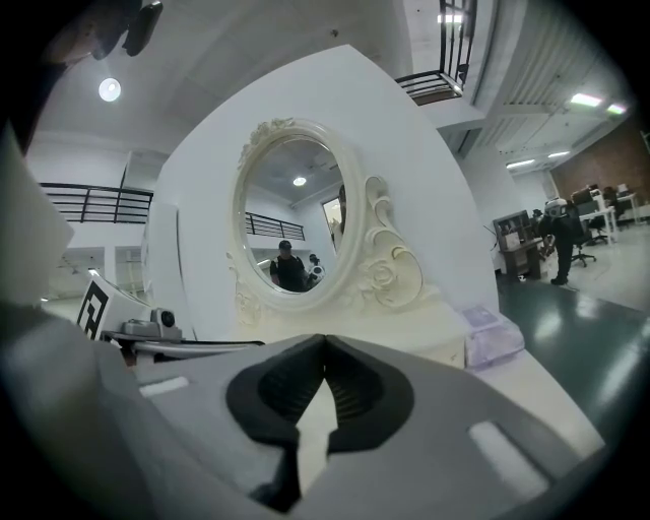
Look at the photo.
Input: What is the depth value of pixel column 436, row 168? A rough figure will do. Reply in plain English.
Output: It's about 30 centimetres away.
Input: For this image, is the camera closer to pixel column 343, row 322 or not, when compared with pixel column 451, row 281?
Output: No.
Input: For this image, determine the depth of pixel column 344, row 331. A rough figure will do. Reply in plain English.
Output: I'd say 38 centimetres.
